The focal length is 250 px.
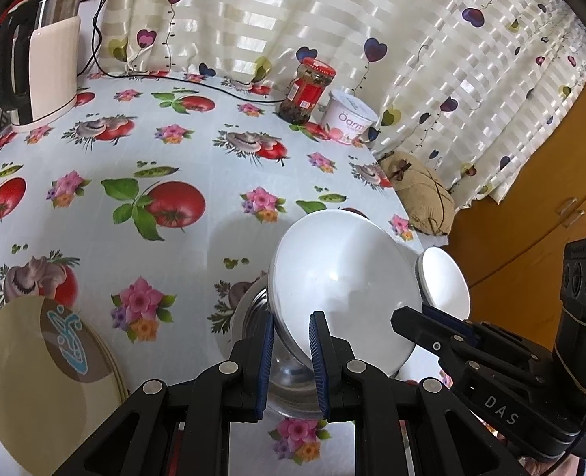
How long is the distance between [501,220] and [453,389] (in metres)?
0.984

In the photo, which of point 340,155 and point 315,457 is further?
point 340,155

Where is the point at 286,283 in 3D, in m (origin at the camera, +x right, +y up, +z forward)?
(-0.004, -0.028, 0.154)

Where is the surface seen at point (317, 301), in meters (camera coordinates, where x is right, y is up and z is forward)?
(0.018, -0.045, 0.175)

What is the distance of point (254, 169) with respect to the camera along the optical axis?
0.334 m

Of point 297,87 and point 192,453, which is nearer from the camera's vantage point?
point 192,453

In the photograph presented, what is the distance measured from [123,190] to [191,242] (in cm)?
10.6

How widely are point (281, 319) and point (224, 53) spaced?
0.546m

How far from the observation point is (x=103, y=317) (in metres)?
0.156

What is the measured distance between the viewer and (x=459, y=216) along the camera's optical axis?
0.903 m

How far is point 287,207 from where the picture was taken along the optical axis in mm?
317

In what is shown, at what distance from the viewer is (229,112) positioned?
0.402m

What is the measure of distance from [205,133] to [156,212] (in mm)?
169

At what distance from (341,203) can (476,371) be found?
0.314 m

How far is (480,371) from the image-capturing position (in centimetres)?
7.6

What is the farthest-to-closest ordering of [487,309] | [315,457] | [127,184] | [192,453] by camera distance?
[487,309] > [127,184] > [315,457] > [192,453]

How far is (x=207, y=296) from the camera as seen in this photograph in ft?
0.688

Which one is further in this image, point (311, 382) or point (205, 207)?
point (205, 207)

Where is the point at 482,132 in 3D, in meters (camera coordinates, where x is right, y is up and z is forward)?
(0.675, 0.392, 0.642)

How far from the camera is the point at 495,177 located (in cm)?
67.7

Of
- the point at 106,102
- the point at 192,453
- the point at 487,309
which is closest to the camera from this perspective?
the point at 192,453

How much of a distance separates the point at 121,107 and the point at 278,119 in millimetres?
298

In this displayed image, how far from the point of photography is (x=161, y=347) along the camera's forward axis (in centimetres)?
16.7
